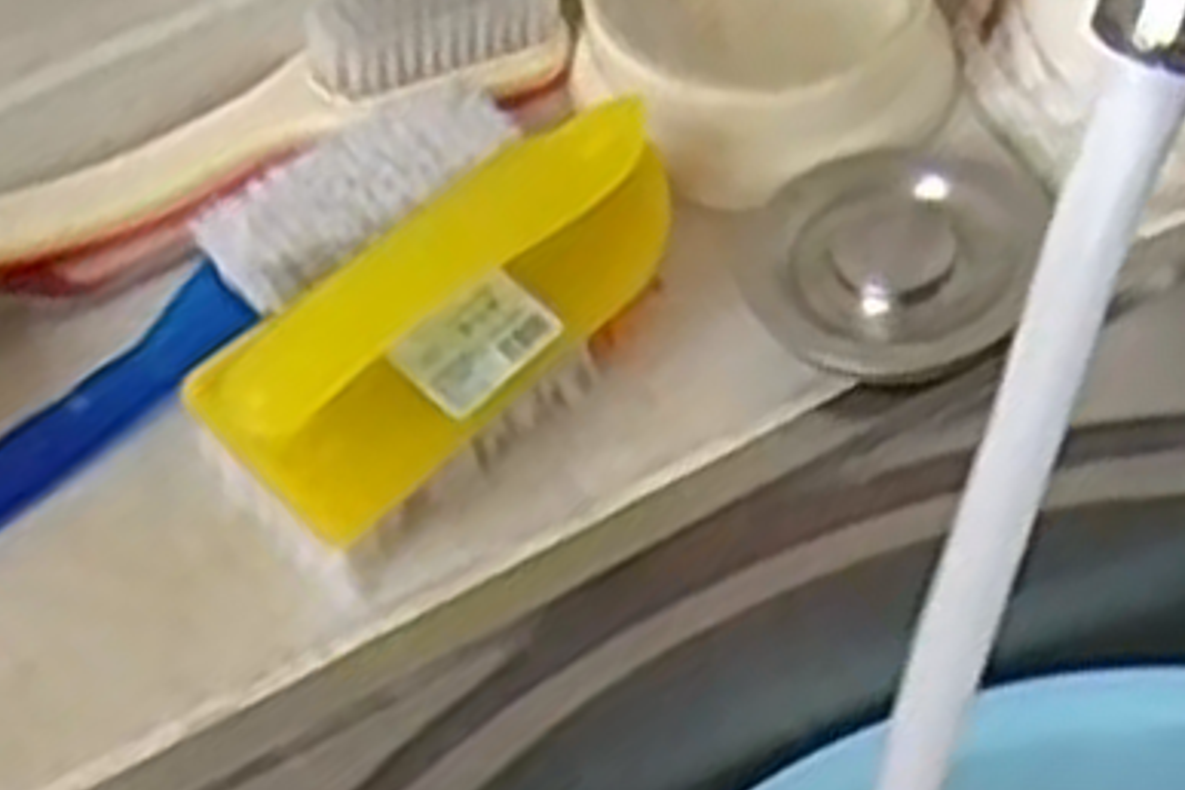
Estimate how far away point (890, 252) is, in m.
0.587
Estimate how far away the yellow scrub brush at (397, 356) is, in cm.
56.1
